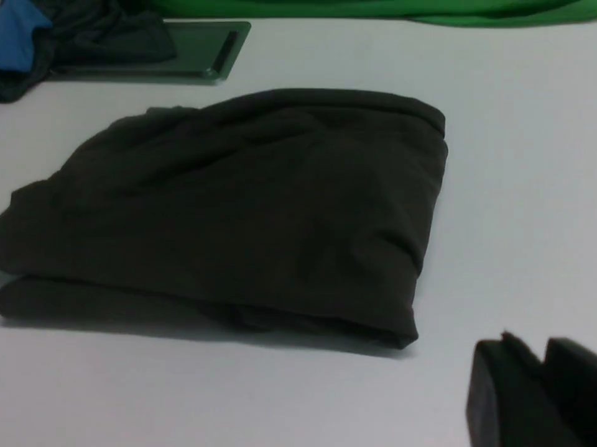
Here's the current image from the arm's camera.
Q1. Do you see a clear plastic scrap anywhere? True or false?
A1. False

